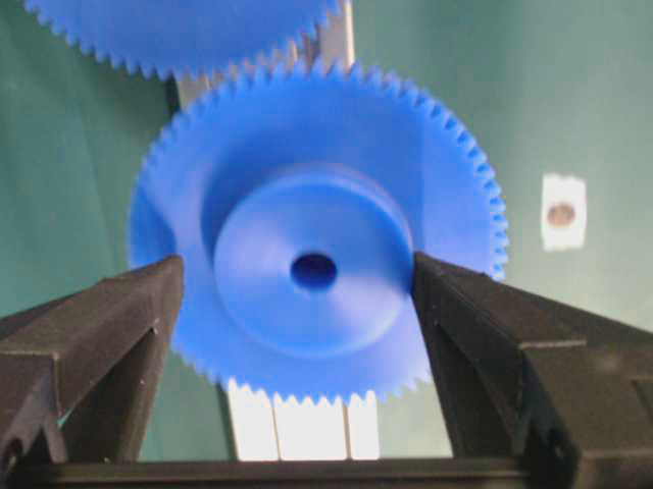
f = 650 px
The spot at (560, 431) nearer to the lens than the spot at (458, 396)?
[a] No
[b] Yes
-> b
The spot at (470, 429) nearer to the lens than the spot at (539, 173)?
[a] Yes
[b] No
-> a
The spot at (42, 212) nearer to the lens than the spot at (95, 363)?
[a] No
[b] Yes
-> a
What's the distance to the spot at (623, 278) from the camera position?
[a] 60.6 cm
[b] 13.1 cm
[c] 28.2 cm
-> c
Estimate the real-world distance between the spot at (560, 431) and the spot at (95, 363).
[a] 4.1 cm
[b] 7.7 cm
[c] 14.7 cm
[d] 27.8 cm
-> b
